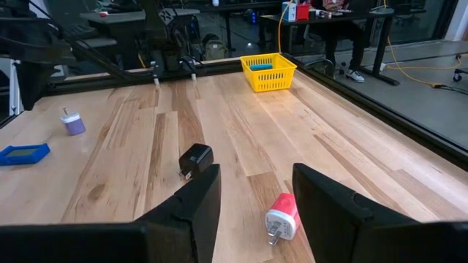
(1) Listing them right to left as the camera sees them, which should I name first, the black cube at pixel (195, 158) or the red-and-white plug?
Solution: the red-and-white plug
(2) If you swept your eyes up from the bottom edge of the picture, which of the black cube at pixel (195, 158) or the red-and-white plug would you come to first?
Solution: the red-and-white plug
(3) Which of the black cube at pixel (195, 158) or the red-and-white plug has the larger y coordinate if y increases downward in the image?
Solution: the red-and-white plug
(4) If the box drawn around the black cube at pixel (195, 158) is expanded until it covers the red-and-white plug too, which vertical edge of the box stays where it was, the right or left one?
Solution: left
